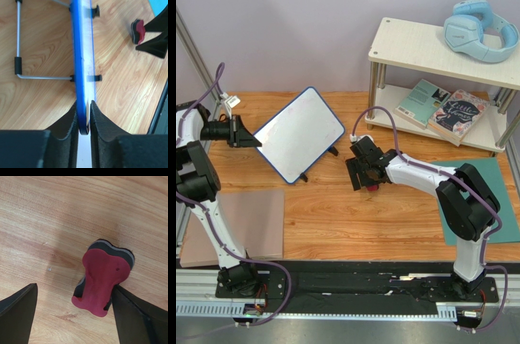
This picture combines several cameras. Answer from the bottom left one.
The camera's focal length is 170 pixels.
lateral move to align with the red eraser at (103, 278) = right: 0.9 inches
